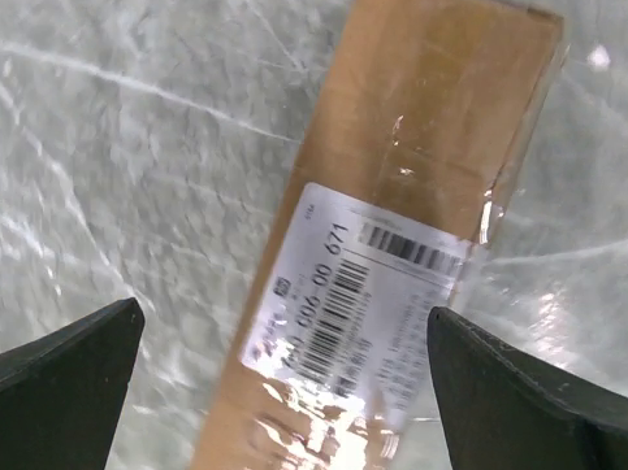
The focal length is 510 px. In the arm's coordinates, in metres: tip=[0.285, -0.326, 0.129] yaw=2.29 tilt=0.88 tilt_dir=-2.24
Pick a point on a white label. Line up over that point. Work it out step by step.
White label: at (360, 275)
Spot straight below the gripper: (312, 301)
Offset right in the image ~ 0.018 m
Offset up in the image ~ 0.010 m
Image right, in the arm's axes = (cos(yaw), sin(yaw)) = (cos(2.29), sin(2.29)) = (-0.659, 0.752)
Image up, in the arm's axes = (-sin(yaw), cos(yaw)) = (-0.752, -0.659)
Move = offset right * image right + offset up * image up = 0.018 * (-0.659, 0.752) + 0.010 * (-0.752, -0.659) = (-0.019, 0.007) m
Goal = tip + move = (0.285, -0.326) + (-0.019, 0.007) = (0.266, -0.319) m
Length of the move = sqrt((-0.019)**2 + 0.007**2) = 0.02025 m
Lined up already (within 0.02 m)? 0.02025 >= 0.02, so no
